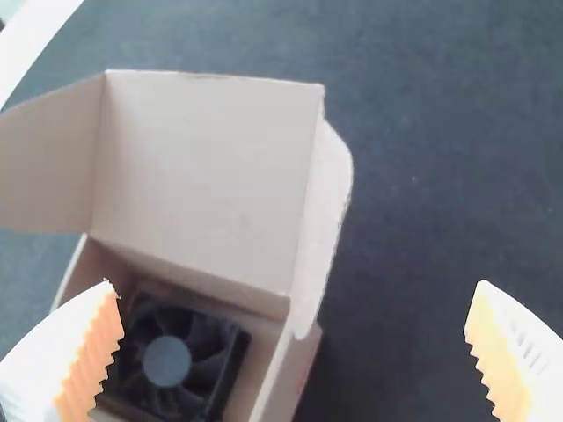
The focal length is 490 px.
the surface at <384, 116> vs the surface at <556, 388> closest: surface at <556, 388>
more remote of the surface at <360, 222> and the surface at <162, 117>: surface at <360, 222>
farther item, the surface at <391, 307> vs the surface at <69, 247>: surface at <69, 247>
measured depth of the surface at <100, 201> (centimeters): 32.3
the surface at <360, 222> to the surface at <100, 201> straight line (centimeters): 20.7
